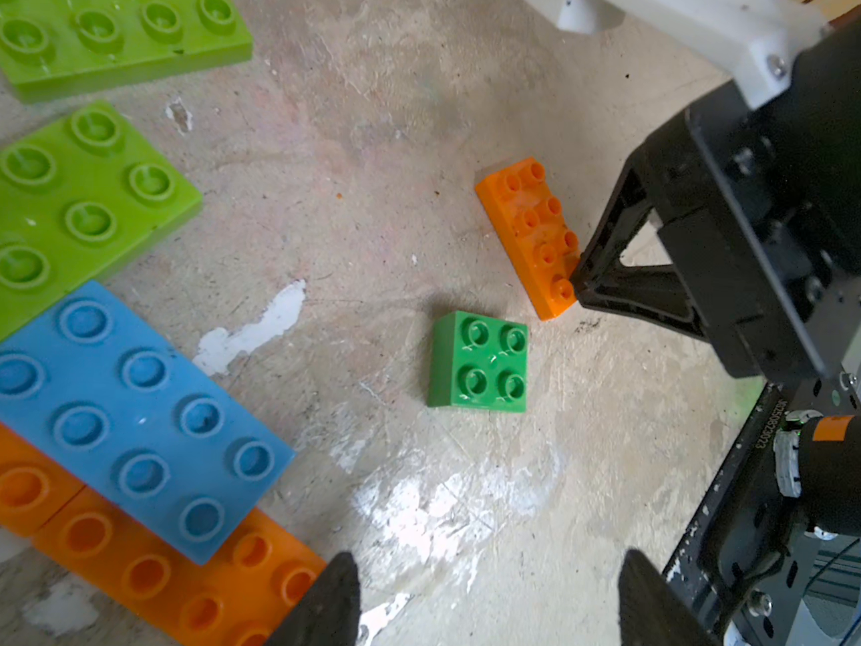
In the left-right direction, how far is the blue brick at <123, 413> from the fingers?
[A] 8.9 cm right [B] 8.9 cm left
[B]
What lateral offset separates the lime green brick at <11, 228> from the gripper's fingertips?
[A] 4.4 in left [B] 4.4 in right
[A]
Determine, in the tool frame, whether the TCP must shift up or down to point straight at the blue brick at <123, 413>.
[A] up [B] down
[A]
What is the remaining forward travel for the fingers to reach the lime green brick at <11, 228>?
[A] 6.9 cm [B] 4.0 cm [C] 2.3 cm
[B]
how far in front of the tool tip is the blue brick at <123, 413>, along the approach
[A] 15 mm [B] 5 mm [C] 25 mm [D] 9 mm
[C]
